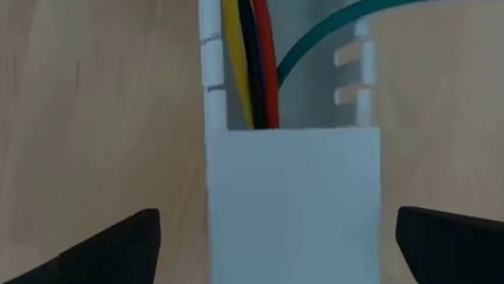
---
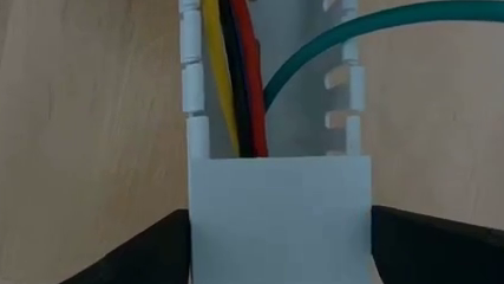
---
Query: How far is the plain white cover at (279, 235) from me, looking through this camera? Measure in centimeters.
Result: 9.3 centimeters
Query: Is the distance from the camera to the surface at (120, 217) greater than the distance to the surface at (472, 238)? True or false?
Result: True
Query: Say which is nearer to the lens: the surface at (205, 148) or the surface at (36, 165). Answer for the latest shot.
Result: The surface at (205, 148)
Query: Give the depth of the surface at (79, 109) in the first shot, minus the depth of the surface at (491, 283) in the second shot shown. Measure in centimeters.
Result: 7.6 centimeters
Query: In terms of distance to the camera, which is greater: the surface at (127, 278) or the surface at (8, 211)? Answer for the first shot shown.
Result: The surface at (8, 211)
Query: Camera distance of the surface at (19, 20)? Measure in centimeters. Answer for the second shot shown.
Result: 13.3 centimeters
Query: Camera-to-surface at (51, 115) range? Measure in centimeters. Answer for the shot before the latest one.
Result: 13.7 centimeters
